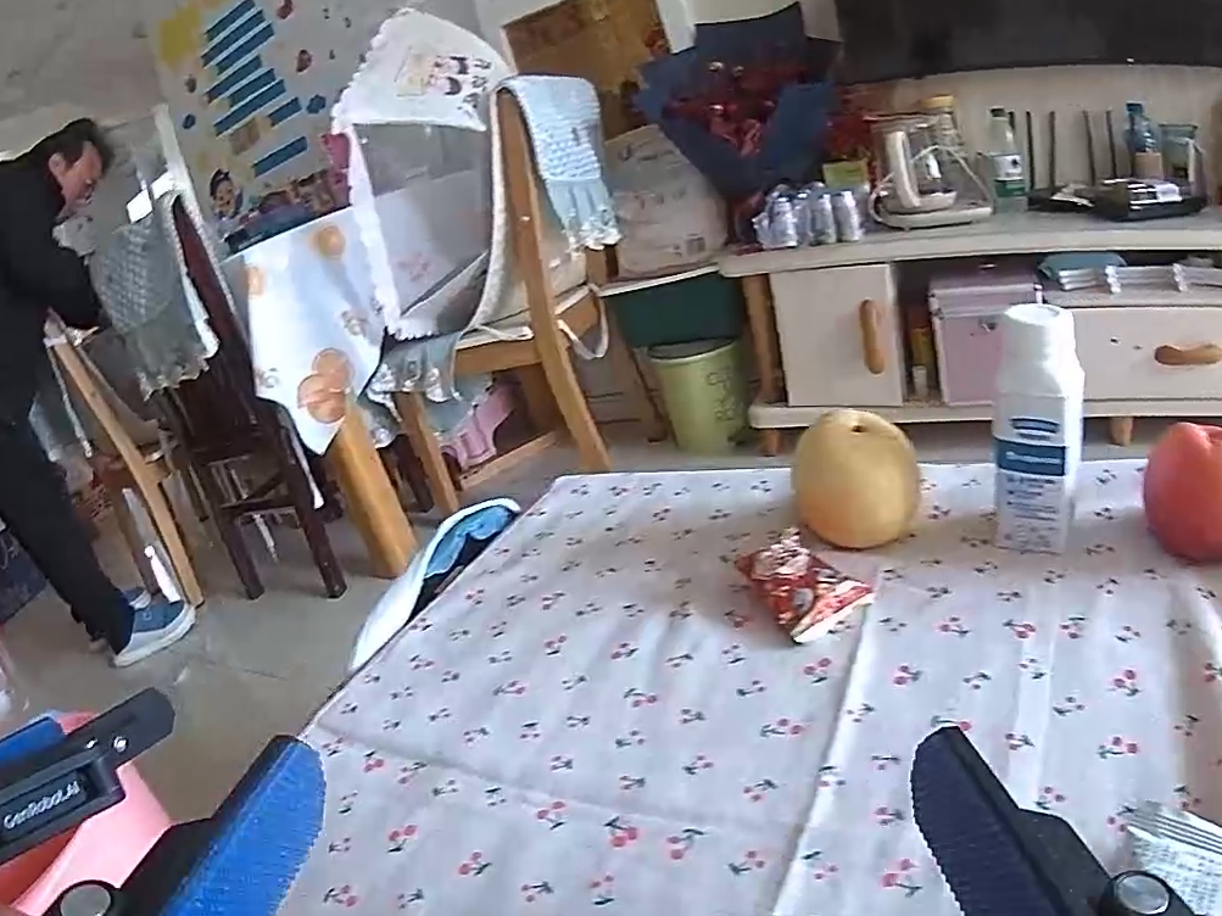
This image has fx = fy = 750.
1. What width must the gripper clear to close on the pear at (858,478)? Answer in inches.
3.0
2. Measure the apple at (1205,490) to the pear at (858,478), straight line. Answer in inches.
7.9
